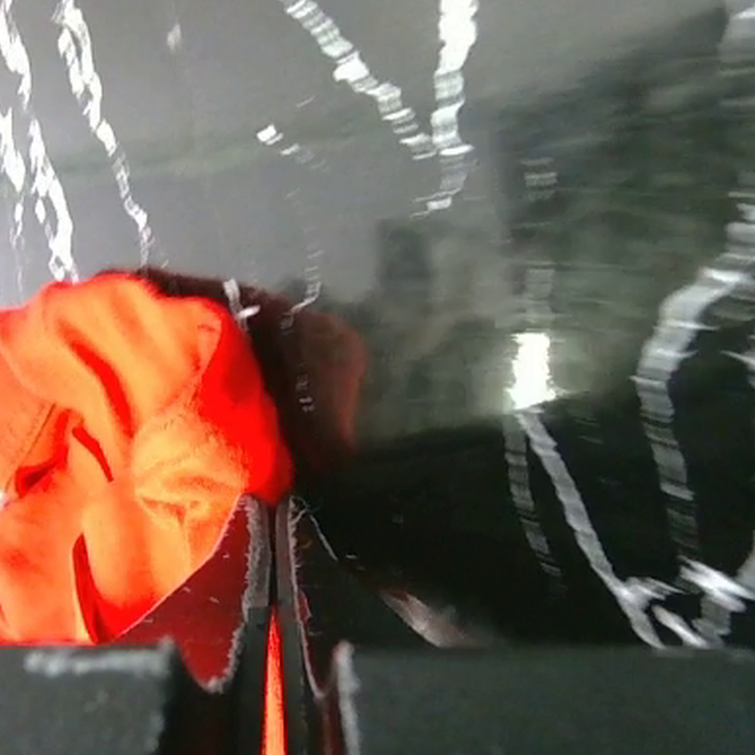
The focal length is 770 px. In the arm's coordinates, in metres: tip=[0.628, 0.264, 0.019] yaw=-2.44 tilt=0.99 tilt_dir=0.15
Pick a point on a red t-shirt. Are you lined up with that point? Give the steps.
Red t-shirt: pixel (118, 437)
Spot straight below the gripper: (290, 508)
Gap right in the image ≈ -0.037 m
Gap up in the image ≈ 0.007 m
Image right, in the arm's axes = (cos(yaw), sin(yaw)) = (cos(-2.44), sin(-2.44)) = (-0.764, -0.645)
Image up, in the arm's axes = (-sin(yaw), cos(yaw)) = (0.645, -0.764)
Move = gap right * image right + gap up * image up = -0.037 * (-0.764, -0.645) + 0.007 * (0.645, -0.764) = (0.033, 0.019) m
Goal = tip + move = (0.628, 0.264) + (0.033, 0.019) = (0.661, 0.283) m
Distance to move = sqrt(0.033^2 + 0.019^2) = 0.038 m
Lined up (within 0.02 m)? 0.038 >= 0.02, so no
